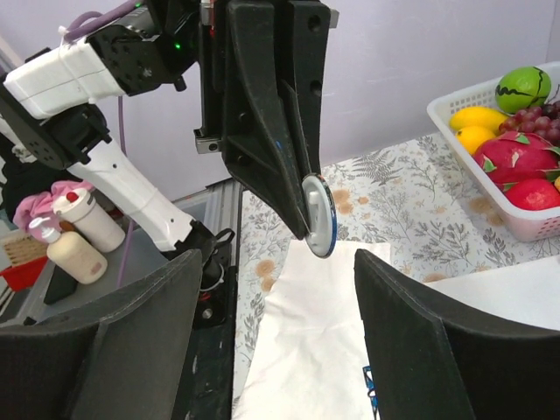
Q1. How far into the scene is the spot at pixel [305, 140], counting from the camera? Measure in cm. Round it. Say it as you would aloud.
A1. Nineteen centimetres.

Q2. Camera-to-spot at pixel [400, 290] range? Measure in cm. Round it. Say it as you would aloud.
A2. Ten centimetres.

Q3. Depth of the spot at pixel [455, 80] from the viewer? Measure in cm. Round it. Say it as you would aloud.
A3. Seventy-five centimetres.

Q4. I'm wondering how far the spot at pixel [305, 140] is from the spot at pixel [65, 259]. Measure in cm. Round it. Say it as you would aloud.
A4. Seventy-six centimetres.

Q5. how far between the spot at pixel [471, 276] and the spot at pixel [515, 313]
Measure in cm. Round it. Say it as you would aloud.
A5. Seven centimetres.

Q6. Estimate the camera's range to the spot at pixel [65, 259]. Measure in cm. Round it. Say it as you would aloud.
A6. Seventy-five centimetres.

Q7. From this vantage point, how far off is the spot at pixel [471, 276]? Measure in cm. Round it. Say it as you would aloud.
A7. Fifty-one centimetres.

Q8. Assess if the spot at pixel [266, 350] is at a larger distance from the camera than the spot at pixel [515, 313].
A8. Yes.

